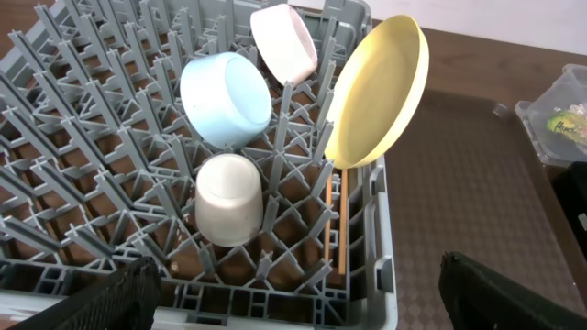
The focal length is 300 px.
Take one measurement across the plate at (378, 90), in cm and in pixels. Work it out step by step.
Actual size ≈ 17.7 cm
Opposite edges: (339, 168), (414, 19)
Size in pixels = √((414 − 339)² + (168 − 19)²) = 167 px
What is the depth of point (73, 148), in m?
0.377
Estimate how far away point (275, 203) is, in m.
0.288
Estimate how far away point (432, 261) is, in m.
0.378
